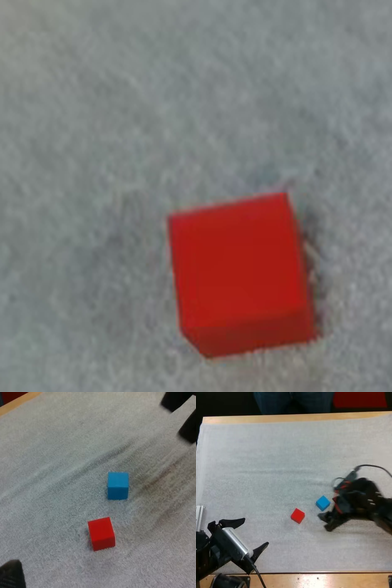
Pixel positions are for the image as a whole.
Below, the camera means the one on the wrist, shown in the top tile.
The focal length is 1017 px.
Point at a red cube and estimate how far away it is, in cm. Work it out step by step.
Position in the image: (242, 275)
Endpoints: (227, 202), (253, 351)
Apparent span = sqrt((253 - 227)^2 + (351 - 202)^2) = 151 px
True span ≈ 4.8 cm
Depth = focal length * true span / apparent span = 1017 * 4.8 / 151 = 32.3 cm
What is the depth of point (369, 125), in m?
0.338
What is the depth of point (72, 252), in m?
0.348
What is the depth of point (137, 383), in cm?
33.1
